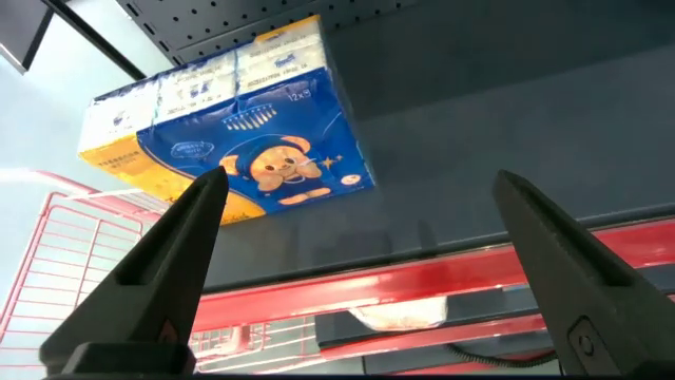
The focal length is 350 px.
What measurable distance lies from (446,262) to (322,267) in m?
0.099

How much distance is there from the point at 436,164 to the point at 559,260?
220 mm

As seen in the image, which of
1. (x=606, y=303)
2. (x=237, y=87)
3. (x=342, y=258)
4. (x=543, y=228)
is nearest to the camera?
(x=606, y=303)

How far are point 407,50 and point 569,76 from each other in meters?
0.156

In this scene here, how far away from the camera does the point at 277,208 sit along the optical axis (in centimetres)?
30.3

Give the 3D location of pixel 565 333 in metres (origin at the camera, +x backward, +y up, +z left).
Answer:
(-0.087, -0.036, -0.060)

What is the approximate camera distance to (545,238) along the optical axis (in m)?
0.095

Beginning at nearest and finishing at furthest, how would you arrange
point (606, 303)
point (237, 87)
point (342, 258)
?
point (606, 303), point (237, 87), point (342, 258)

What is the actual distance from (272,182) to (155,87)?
3.91 inches

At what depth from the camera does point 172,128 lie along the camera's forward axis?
19.7 centimetres

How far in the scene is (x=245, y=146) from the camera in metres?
0.218

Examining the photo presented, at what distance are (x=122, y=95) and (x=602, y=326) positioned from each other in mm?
256

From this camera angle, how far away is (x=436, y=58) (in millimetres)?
354

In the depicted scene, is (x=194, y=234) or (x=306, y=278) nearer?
(x=194, y=234)

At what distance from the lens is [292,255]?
0.295 metres

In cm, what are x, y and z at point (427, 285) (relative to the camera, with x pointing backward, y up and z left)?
(-27.8, -7.4, -7.7)

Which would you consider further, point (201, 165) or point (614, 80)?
point (614, 80)

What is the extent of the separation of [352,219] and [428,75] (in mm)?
170

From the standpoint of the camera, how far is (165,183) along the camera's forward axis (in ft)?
0.782

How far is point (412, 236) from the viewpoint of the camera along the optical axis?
27.6 cm

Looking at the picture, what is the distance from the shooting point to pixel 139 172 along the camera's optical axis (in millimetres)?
224

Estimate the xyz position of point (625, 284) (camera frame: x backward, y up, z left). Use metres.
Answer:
(-0.080, -0.021, -0.069)

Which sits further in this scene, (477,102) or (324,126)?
(477,102)
